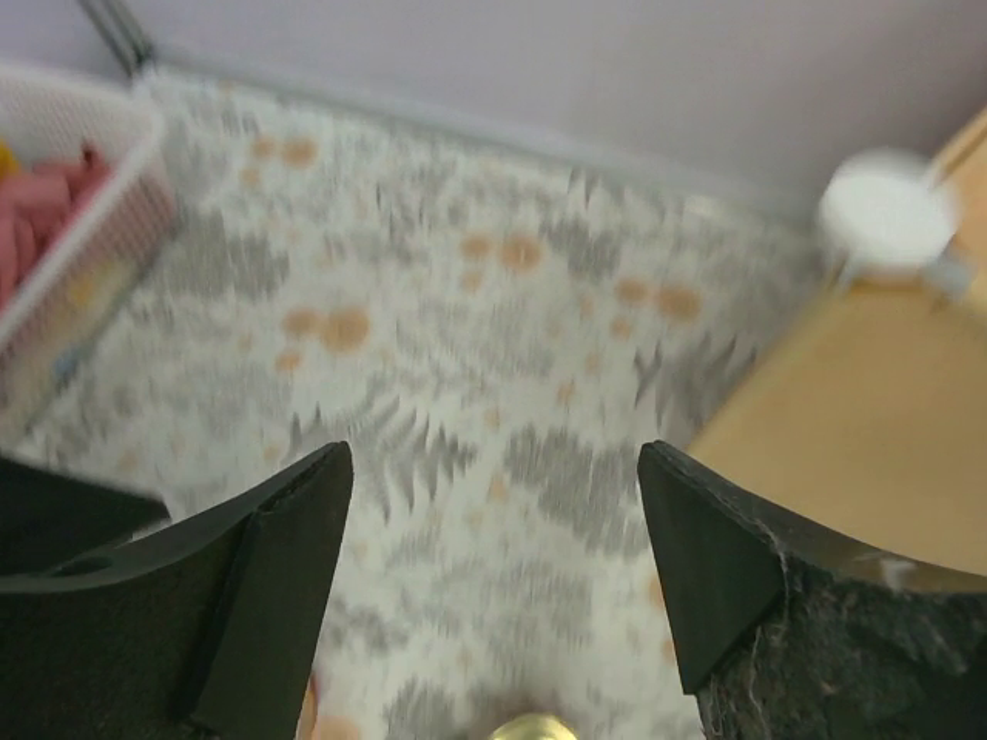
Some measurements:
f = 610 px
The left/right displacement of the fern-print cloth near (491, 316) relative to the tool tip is 0.3 inches to the left.
